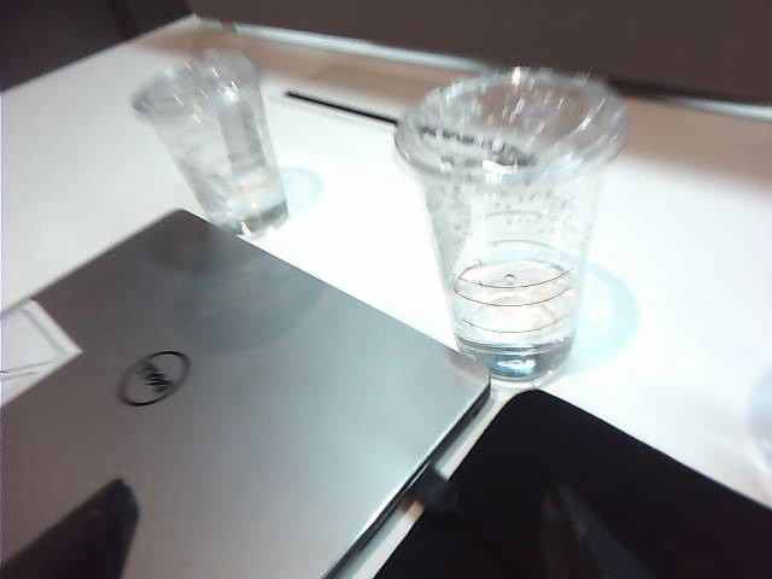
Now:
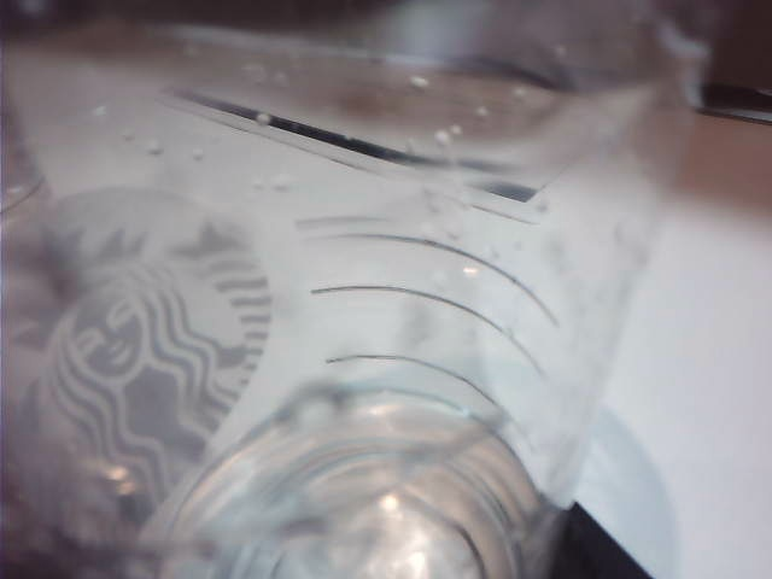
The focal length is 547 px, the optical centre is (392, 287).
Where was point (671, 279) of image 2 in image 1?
[618, 204]
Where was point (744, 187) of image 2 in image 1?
[669, 151]
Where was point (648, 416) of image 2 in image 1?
[598, 265]
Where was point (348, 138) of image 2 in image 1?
[424, 128]
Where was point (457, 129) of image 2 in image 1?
[495, 119]
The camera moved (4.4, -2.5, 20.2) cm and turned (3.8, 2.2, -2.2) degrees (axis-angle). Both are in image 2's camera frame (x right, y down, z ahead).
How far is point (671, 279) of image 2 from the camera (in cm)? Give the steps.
Match in image 1: (618, 204)
Lens distortion: small
Corrected for the turn = (618, 204) rotated by (-3.8, -2.2, 2.2) degrees = (595, 250)
Parallax in x = 595 - 671 = -76 px
Pixels from centre = 595 - 392 = 203 px
Depth = (focal length * move right - pixels from centre * move ahead) / parallax = (547 * 4.4 - 203 * 20.2) / (-76) = (2406.8 - 4100.6) / (-76) = -1693.8 / (-76) = 22.3 cm
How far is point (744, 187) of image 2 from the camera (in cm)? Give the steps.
Match in image 1: (669, 151)
Lens distortion: small
Corrected for the turn = (669, 151) rotated by (-3.8, -2.2, 2.2) degrees = (644, 201)
Parallax in x = 644 - 744 = -100 px
Pixels from centre = 644 - 392 = 252 px
Depth = (focal length * move right - pixels from centre * move ahead) / parallax = (547 * 4.4 - 252 * 20.2) / (-100) = (2406.8 - 5090.4) / (-100) = -2683.6 / (-100) = 26.8 cm
